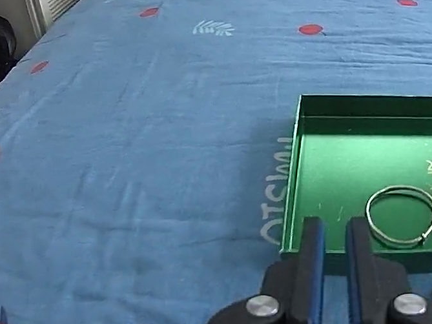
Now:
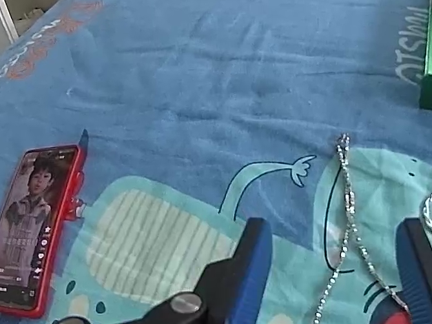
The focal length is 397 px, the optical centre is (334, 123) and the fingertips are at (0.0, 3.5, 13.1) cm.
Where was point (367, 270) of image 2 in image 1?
out of view
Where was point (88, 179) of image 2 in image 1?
out of view
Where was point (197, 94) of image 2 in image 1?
[86, 272]
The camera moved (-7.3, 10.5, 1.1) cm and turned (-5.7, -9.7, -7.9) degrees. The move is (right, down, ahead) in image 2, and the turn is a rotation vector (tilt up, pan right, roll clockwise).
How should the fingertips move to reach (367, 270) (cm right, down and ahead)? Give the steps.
Match in image 1: out of view, so can't triangulate
Depth by eye ≈ 23.4 cm
Right of the camera ≈ 2.1 cm
Down from the camera ≈ 9.1 cm
Offset = (right, down, depth) - fingertips = (2.1, 9.1, 23.4) - (0.0, 3.5, 13.1) = (2.1, 5.6, 10.3) cm
Between the fingers? no
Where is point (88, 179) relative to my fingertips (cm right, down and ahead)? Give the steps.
Match in image 1: out of view, so can't triangulate
Depth by eye ≈ 28.2 cm
Right of the camera ≈ -20.4 cm
Down from the camera ≈ 4.7 cm
Offset = (right, down, depth) - fingertips = (-20.4, 4.7, 28.2) - (0.0, 3.5, 13.1) = (-20.4, 1.2, 15.1) cm
Between the fingers? no
